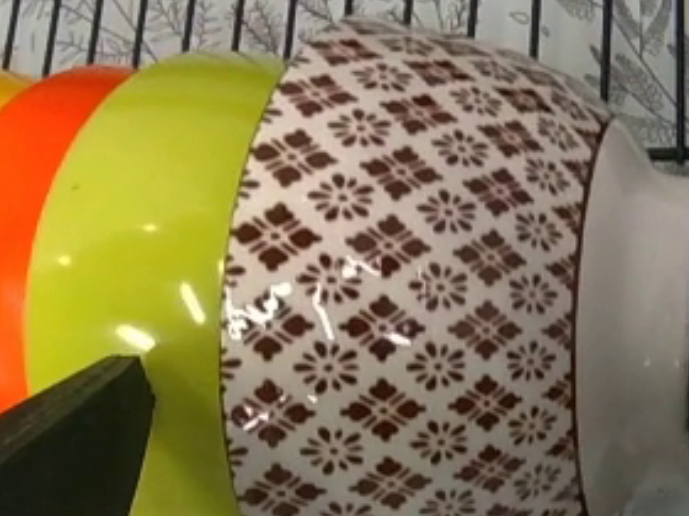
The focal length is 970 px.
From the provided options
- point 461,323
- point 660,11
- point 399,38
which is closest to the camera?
point 461,323

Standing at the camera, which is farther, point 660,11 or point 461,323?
point 660,11

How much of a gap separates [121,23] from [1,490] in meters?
0.253

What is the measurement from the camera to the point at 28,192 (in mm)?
165

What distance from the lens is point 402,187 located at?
5.44 inches

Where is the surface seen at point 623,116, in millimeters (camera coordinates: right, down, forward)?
(71, -36, 241)

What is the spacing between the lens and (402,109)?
0.145 m

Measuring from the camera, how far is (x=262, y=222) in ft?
0.455

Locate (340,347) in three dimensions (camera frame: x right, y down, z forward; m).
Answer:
(0.000, 0.012, 0.134)

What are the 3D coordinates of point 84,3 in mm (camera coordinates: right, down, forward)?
(-88, -87, 338)

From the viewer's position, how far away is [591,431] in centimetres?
14.0

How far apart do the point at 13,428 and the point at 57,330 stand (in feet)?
0.146

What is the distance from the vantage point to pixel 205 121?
0.157 metres

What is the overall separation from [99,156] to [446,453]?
0.074m

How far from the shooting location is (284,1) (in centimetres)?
29.9

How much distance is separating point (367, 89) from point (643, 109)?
0.118 meters

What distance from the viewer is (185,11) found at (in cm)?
31.6

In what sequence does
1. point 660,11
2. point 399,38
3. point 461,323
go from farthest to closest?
point 660,11 > point 399,38 > point 461,323

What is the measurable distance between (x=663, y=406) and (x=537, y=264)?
31 mm

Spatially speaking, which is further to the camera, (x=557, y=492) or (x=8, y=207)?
(x=8, y=207)

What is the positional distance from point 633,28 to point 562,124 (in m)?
0.111

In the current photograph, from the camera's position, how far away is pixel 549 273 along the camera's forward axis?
0.447 feet
